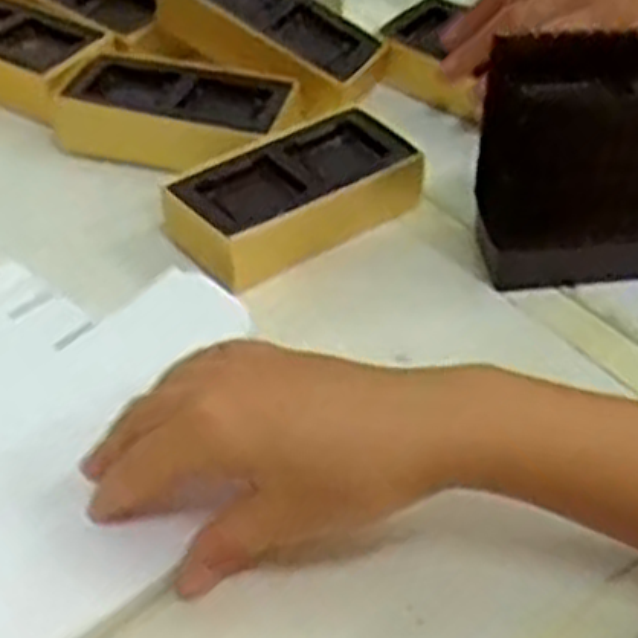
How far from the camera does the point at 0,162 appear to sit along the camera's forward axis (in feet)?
1.97

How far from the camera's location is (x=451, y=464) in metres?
0.34

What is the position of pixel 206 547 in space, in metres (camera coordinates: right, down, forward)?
(-0.038, 0.080, 0.386)

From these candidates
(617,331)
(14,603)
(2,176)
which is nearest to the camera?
(14,603)

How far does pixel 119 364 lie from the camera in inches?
18.56

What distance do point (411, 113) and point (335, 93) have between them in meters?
0.06

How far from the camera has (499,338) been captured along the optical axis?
491 millimetres

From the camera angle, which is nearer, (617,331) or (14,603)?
(14,603)

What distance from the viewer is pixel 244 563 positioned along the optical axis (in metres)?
0.39

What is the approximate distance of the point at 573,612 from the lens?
1.253ft

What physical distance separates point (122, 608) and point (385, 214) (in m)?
0.24

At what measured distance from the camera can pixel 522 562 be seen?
398 mm

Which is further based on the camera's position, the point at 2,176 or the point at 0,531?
the point at 2,176

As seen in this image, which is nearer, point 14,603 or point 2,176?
point 14,603

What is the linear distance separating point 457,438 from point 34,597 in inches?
6.19

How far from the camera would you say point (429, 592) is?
0.39 meters

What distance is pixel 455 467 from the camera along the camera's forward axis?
1.133ft

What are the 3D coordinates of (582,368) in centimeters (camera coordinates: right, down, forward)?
(11.6, 2.2, 47.7)

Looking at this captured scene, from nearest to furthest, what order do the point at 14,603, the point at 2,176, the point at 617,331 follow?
the point at 14,603 → the point at 617,331 → the point at 2,176

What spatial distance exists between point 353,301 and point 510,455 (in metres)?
0.18

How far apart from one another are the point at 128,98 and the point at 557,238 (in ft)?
0.79

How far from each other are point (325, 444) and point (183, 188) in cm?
21.5

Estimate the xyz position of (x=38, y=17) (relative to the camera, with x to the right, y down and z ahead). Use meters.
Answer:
(-0.151, -0.163, 0.644)
